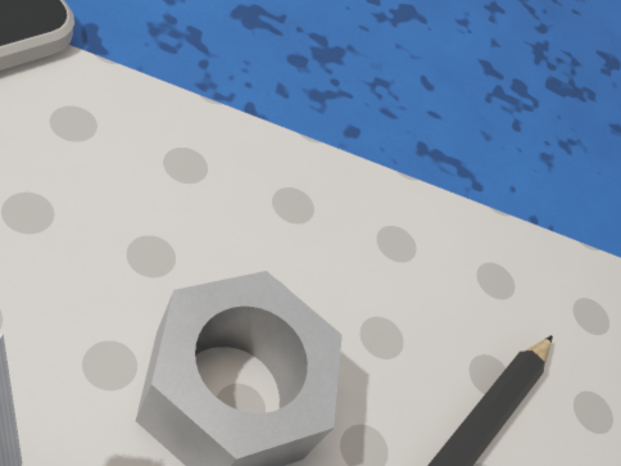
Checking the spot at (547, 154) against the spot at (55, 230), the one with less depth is the spot at (55, 230).
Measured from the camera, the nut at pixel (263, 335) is 19.0 centimetres away.
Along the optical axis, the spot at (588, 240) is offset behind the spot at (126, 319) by 6.6 centimetres.
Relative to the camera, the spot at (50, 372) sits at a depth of 17.9 centimetres.
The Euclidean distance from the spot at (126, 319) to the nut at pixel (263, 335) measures 3.2 centimetres.
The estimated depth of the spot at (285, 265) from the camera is 21.5 centimetres.
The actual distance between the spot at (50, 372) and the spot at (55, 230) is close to 3.7 centimetres.
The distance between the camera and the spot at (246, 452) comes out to 16.2 centimetres.
